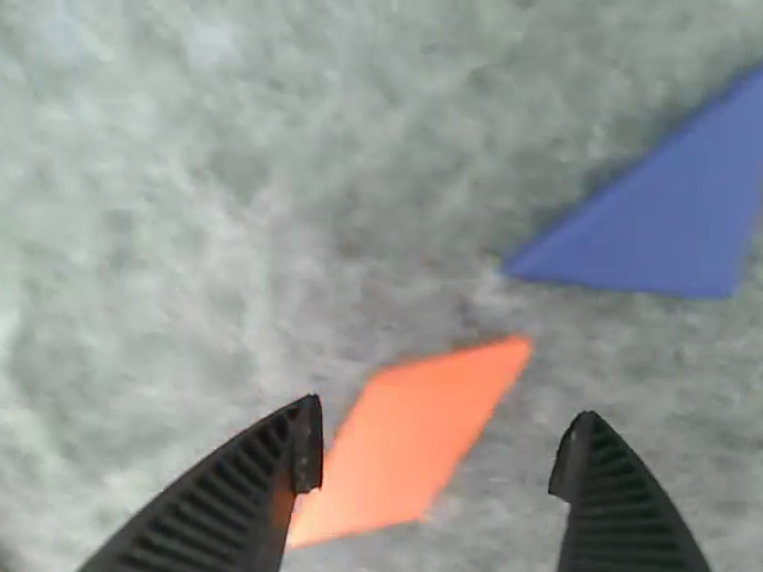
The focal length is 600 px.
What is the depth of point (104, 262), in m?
0.140
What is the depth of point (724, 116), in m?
0.120
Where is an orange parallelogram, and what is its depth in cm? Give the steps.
Pixel: (416, 435)
Opposite edges: (353, 406), (453, 472)
Size in pixels = √((453 − 353)² + (472 − 406)²) = 120 px
Physical size ≈ 3.0 cm
Depth = focal length × physical size / size in pixels = 600 × 3.0 / 120 = 15.0 cm
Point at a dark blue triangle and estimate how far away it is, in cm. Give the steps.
Pixel: (663, 221)
Opposite edges: (643, 161), (737, 282)
Size in pixels = √((737 − 643)² + (282 − 161)²) = 153 px
Physical size ≈ 3.3 cm
Depth = focal length × physical size / size in pixels = 600 × 3.3 / 153 = 12.9 cm
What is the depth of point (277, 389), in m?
0.145
